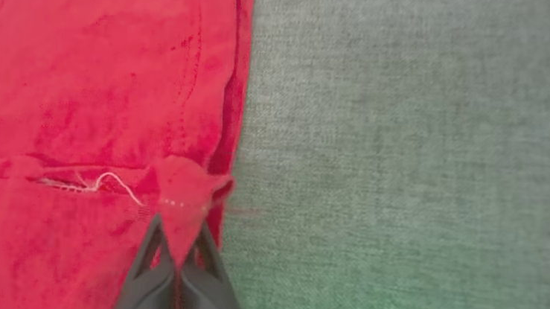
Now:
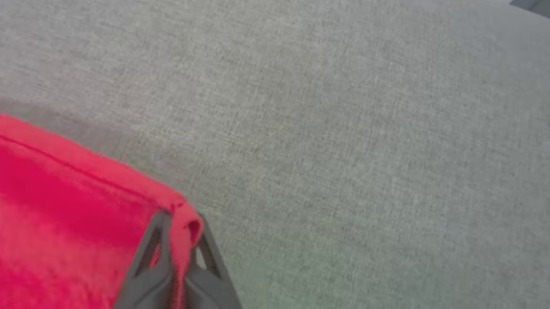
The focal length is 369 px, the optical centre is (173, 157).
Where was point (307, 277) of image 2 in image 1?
[360, 55]
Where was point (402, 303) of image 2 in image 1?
[508, 47]
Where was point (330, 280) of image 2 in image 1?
[393, 49]
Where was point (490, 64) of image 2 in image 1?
out of view
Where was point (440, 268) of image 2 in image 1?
out of view
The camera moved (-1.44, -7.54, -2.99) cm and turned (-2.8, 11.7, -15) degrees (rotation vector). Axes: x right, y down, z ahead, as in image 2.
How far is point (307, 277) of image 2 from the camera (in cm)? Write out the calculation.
Same point in image 1: (360, 55)
Lens distortion: small
Without the rotation = (360, 55) rotated by (2.8, -11.7, 15) degrees = (295, 84)
Shift in y = 84 − 277 = -193 px
Pixels from centre = 84 − 157 = -73 px
Depth = (focal length × move down − pixels from centre × move ahead) / shift = (369 × (-7.54) − (-73) × (-2.99)) / (-193) = (-2782.26 − 218.27) / (-193) = -3000.53 / (-193) = 15.5 cm
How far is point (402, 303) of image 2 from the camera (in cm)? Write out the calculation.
Same point in image 1: (508, 47)
Lens distortion: too large to triangulate
Estimated depth ≈ 15.2 cm
